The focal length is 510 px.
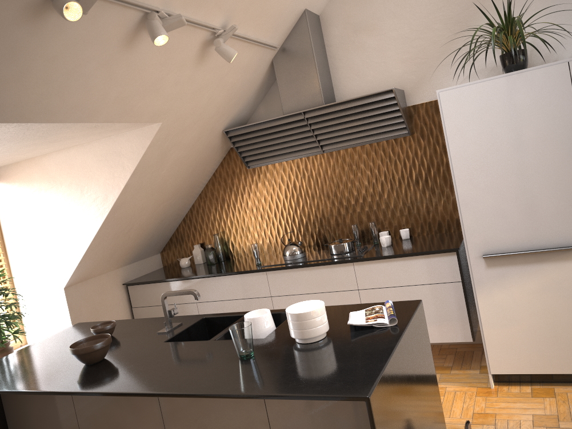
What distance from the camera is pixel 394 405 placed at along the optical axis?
1.90 meters

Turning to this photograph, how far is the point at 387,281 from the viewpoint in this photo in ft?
12.4

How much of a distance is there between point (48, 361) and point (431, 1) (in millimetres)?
3618

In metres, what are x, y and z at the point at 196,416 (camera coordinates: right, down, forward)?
(-0.43, 0.96, 2.45)

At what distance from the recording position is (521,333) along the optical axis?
10.7 feet

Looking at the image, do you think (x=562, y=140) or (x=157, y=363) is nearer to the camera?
(x=157, y=363)

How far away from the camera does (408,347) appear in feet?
7.25

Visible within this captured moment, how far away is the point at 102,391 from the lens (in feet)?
7.28

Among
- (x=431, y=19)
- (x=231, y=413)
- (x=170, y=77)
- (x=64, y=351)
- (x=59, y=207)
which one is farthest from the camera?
(x=59, y=207)

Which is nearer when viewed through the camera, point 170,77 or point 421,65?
point 170,77

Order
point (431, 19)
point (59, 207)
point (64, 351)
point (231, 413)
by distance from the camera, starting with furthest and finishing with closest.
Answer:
point (59, 207) → point (431, 19) → point (64, 351) → point (231, 413)

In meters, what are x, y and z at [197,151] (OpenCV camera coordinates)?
(-0.76, -0.54, 4.34)

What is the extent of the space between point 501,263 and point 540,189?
519mm

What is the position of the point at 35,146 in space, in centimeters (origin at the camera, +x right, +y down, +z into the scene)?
(-174, -47, 351)

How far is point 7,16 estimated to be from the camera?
81.9 inches

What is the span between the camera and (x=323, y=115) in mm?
4093

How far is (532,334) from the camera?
3237 mm

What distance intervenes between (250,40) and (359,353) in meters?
2.48

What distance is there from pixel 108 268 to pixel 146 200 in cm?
86

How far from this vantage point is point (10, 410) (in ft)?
10.0

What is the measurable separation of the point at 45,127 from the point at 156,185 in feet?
4.67

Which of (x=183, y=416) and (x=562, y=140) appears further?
(x=562, y=140)

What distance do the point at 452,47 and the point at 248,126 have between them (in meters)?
1.77
